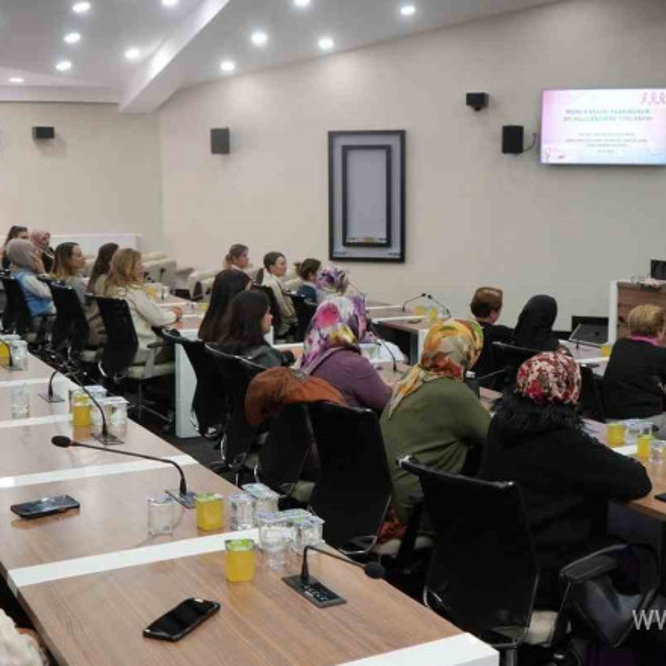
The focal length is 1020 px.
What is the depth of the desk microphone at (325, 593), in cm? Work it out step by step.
Edges: (300, 553), (382, 577)
True size across the line of sight ≈ 20.6 cm
Apparent size = √((382 - 300)² + (577 - 553)²) = 85 px
Distance from the camera = focal length × true size / apparent size = 1020 × 20.6 / 85 = 247.2 cm
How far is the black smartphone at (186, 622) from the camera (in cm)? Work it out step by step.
Edges: (153, 640), (211, 600)
True size across the line of sight ≈ 15.6 cm
Apparent size = √((211 - 153)² + (640 - 600)²) = 70 px
Distance from the camera = focal length × true size / apparent size = 1020 × 15.6 / 70 = 227.3 cm
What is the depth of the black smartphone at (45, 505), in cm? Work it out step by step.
Edges: (13, 513), (77, 500)
True size across the line of sight ≈ 19.7 cm
Apparent size = √((77 - 13)² + (513 - 500)²) = 65 px
Distance from the camera = focal length × true size / apparent size = 1020 × 19.7 / 65 = 309.1 cm
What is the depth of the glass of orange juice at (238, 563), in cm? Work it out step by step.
Edges: (240, 538), (240, 583)
True size across the line of sight ≈ 11.2 cm
Apparent size = 583 - 538 = 45 px
Distance from the camera = focal length × true size / apparent size = 1020 × 11.2 / 45 = 253.9 cm
